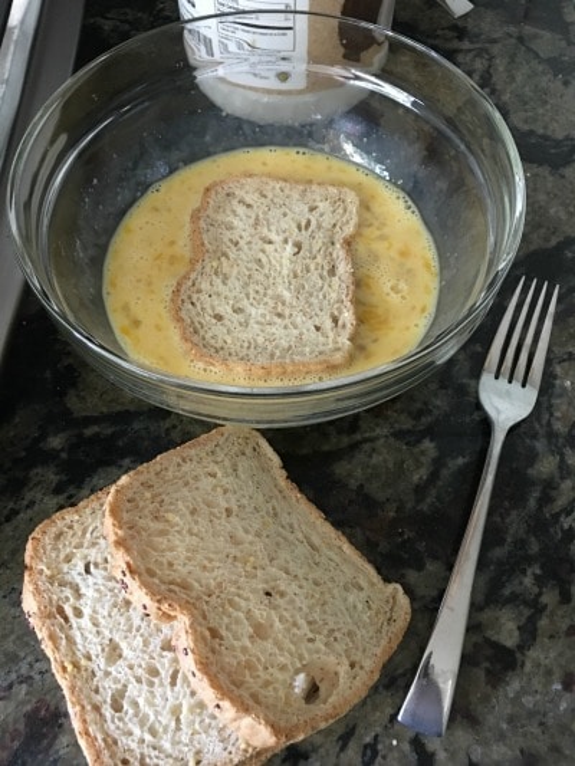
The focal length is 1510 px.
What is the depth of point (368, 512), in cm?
63.1
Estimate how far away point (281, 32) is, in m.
0.694
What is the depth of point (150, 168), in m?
0.724
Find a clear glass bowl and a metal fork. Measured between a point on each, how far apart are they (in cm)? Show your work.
Clear glass bowl: at (224, 112), depth ~ 74.0 cm
Metal fork: at (502, 411), depth ~ 65.1 cm
Offset in the image plane ~ 19.1 cm
Depth offset = 74.0 - 65.1 = 8.9 cm
Straight-line distance = sqrt(offset in the image plane**2 + depth offset**2) = sqrt(19.1**2 + 8.9**2) = 21.1 cm
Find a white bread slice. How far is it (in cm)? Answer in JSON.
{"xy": [252, 585], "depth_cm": 58.5}
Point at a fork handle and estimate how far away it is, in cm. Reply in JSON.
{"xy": [450, 618], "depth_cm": 59.5}
